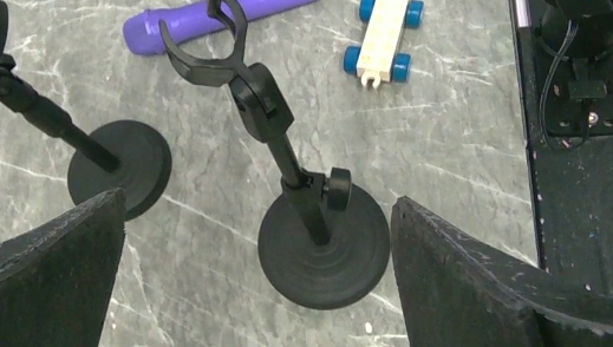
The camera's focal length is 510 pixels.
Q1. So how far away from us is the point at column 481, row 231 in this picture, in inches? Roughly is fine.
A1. 17 inches

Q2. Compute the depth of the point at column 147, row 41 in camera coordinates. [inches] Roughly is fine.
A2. 21 inches

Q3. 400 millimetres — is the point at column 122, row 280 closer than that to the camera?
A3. No

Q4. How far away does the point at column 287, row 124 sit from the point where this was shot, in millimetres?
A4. 245 millimetres

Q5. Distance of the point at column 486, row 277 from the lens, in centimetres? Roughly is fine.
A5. 9 centimetres

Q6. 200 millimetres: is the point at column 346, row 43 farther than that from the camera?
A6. Yes

